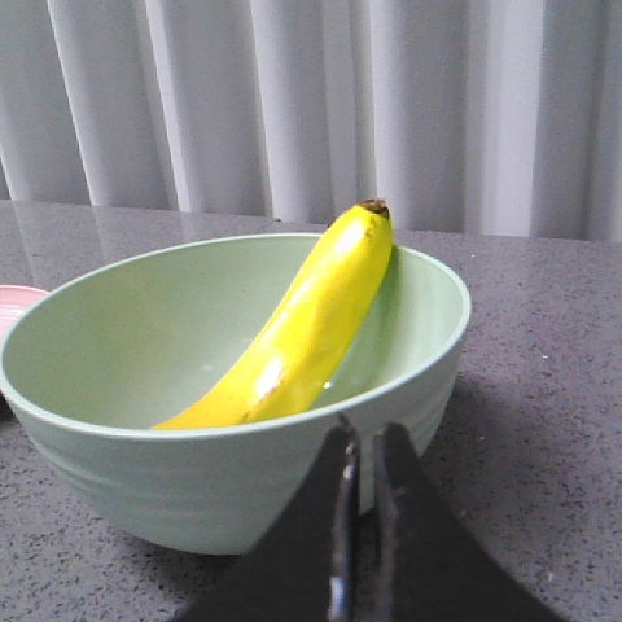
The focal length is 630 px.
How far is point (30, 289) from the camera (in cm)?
50.3
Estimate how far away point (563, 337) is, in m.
0.443
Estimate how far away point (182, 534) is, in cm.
22.5
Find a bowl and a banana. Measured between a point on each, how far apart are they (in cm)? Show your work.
Bowl: pixel (127, 342), depth ≈ 33.5 cm
Banana: pixel (294, 355), depth ≈ 30.9 cm
Offset across the image ≈ 9.1 cm
Depth offset = 33.5 − 30.9 = 2.6 cm
Straight-line distance = √(offset across the image² + depth offset²) = √(9.1² + 2.6²) = 9.5 cm
